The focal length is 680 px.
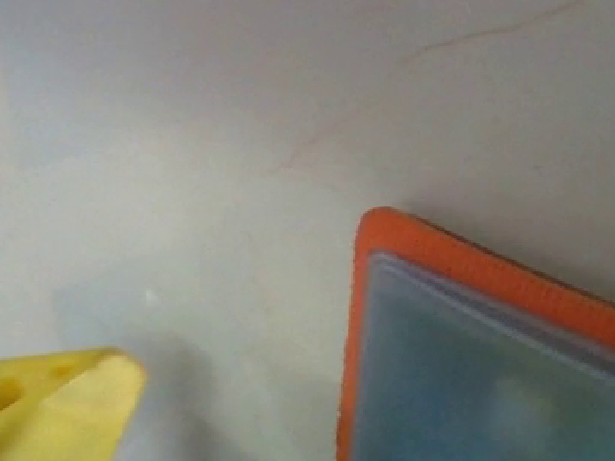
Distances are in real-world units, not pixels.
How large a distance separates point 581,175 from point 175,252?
0.116 meters

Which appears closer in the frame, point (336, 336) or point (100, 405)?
point (336, 336)

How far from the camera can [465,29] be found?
0.318 ft

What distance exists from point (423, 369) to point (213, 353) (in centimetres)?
8.9

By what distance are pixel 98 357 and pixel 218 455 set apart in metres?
0.060

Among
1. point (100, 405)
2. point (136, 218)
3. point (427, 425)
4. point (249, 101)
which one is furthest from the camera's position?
point (136, 218)

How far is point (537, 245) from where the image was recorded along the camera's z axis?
0.326ft

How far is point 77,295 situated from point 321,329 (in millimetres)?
132

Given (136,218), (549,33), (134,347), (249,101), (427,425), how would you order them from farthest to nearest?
1. (134,347)
2. (136,218)
3. (249,101)
4. (427,425)
5. (549,33)

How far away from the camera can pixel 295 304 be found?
14.9 centimetres

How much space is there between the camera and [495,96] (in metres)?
0.097

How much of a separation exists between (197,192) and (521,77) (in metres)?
0.090

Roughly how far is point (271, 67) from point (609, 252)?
70 mm

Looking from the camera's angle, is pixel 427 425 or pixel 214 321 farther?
pixel 214 321

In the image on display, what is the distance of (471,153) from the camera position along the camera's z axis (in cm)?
10.3

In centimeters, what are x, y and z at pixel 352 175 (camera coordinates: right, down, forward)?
(0.8, -1.0, 12.3)

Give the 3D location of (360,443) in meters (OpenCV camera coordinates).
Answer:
(0.010, 0.040, 0.124)

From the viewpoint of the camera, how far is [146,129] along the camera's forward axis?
170 millimetres

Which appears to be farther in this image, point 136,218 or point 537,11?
point 136,218

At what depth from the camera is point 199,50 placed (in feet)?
0.474

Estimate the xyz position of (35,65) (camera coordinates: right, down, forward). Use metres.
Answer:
(-0.081, -0.049, 0.206)

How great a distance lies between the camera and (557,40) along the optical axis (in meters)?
0.087

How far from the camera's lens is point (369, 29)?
109 mm
